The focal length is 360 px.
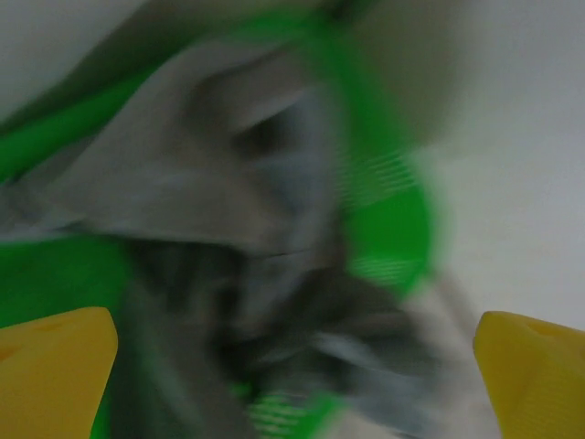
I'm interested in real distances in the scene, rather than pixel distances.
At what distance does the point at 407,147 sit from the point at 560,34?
133 mm

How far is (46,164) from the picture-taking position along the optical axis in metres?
0.200

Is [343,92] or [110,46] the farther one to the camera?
[343,92]

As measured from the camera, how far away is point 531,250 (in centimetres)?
36.6

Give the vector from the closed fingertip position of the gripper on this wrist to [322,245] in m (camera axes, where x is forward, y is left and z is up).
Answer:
(0.143, -0.020, 0.011)

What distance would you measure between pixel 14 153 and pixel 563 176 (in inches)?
15.78

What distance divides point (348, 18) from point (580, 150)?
0.780ft

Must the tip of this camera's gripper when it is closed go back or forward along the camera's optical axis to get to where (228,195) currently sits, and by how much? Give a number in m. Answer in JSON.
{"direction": "forward", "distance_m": 0.112}

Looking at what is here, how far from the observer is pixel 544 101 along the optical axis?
11.21 inches

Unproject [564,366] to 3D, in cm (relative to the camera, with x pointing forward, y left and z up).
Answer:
(6.5, -5.0, -2.7)

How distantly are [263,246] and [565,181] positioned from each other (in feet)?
0.893

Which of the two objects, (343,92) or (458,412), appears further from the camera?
(458,412)

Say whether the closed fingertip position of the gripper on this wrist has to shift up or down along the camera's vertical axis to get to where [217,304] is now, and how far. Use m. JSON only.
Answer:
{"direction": "down", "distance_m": 0.027}

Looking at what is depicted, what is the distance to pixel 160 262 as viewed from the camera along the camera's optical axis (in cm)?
25.1

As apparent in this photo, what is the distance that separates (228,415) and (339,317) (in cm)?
9.1

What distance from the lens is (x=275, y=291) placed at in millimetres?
238

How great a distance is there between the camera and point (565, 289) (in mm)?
365

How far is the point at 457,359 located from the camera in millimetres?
465

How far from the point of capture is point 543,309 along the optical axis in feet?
1.304

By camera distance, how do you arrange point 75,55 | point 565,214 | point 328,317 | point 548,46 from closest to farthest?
1. point 75,55
2. point 328,317
3. point 548,46
4. point 565,214

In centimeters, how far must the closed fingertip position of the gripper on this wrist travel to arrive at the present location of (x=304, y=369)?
17.0

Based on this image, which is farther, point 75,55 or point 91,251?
point 91,251

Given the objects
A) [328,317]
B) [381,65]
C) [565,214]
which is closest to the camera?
[328,317]

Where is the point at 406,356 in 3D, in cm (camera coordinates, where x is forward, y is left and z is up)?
(22.8, -7.4, -8.9)

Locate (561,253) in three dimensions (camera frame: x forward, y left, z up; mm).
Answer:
(346, -265, -35)

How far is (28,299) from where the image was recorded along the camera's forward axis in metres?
0.251

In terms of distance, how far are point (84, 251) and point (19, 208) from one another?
85 mm
